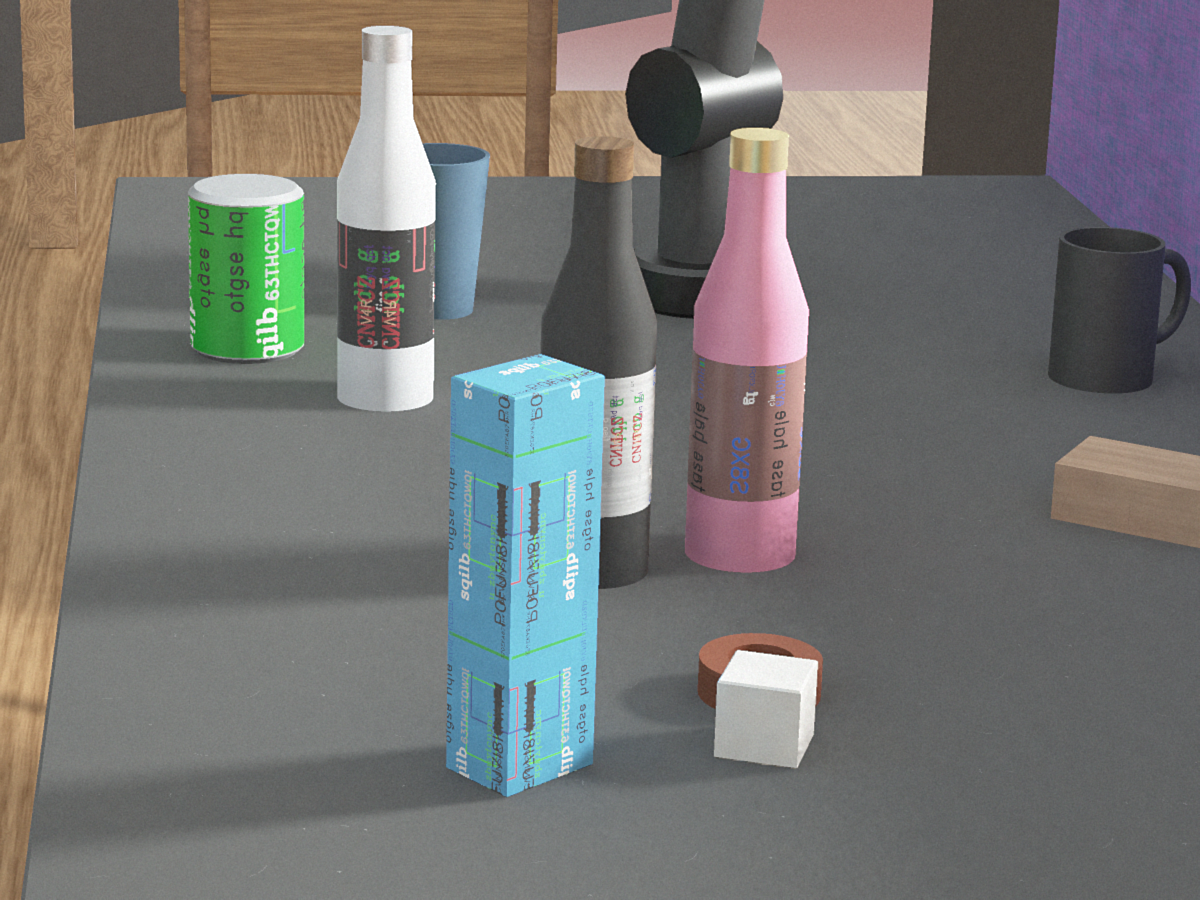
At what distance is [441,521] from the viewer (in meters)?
1.59

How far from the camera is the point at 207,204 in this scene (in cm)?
182.7

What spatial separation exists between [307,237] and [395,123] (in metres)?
0.45

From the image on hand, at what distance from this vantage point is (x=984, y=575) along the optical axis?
5.042 ft

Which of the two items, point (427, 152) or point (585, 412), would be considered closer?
point (585, 412)

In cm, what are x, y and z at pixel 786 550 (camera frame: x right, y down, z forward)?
(10.0, 5.4, 153.9)

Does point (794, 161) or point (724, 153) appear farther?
point (794, 161)

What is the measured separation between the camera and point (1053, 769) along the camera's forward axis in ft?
4.29

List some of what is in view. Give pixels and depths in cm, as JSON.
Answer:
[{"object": "bottle", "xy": [748, 374], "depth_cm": 149.5}]

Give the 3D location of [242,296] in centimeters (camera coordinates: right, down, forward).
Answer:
(-22.9, -9.8, 184.0)

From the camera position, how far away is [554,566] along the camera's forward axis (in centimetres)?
124.6

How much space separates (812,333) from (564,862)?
2.668 feet

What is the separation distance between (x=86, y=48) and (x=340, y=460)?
4266mm

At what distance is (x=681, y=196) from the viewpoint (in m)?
1.98

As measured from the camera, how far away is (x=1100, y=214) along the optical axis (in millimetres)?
2293

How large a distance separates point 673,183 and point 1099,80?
477 mm

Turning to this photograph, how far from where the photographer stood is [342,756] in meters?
1.30

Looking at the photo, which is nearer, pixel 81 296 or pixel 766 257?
pixel 766 257
